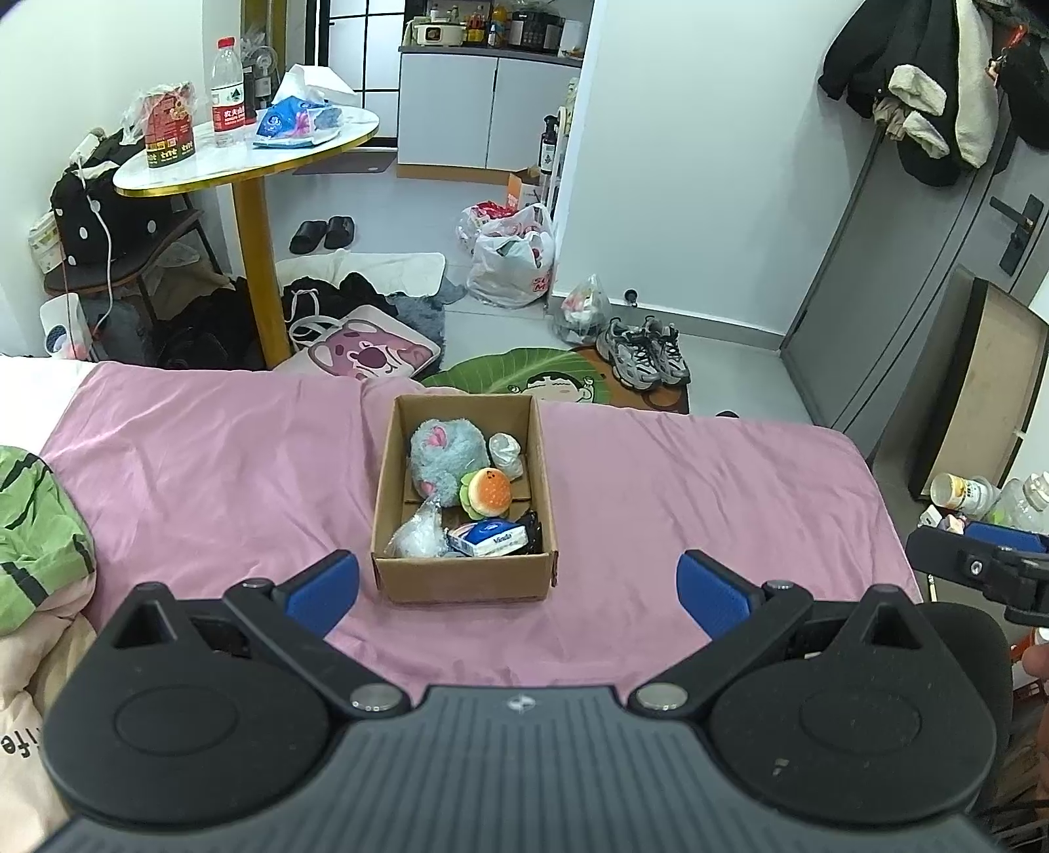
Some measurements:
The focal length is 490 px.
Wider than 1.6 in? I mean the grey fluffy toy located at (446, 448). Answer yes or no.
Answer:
Yes.
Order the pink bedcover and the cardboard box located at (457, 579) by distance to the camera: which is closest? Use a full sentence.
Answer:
Out of the pink bedcover and the cardboard box located at (457, 579), closest to the camera is the cardboard box.
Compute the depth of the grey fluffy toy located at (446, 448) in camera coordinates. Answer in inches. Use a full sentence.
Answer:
The camera is separated from the grey fluffy toy located at (446, 448) by 19.1 in.
